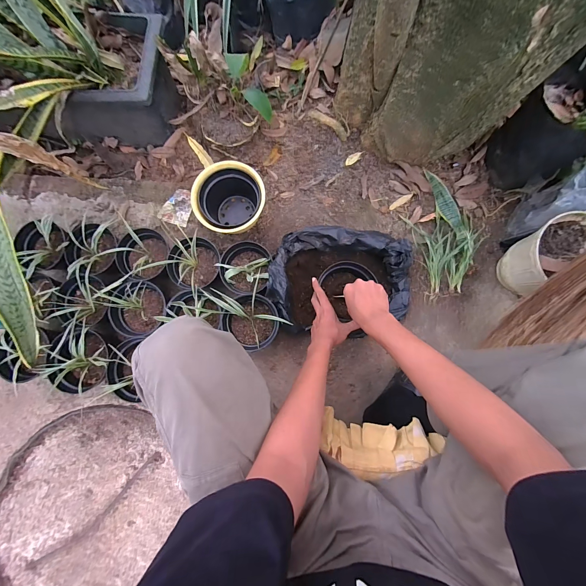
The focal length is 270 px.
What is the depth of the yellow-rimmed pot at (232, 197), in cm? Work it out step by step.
Opposite edges: (190, 197), (265, 197)
Physical span ≈ 19.9 cm
Span in pixels = 265 - 190 = 75 px
Depth = focal length × physical span / span in pixels = 270 × 19.9 / 75 = 71.6 cm
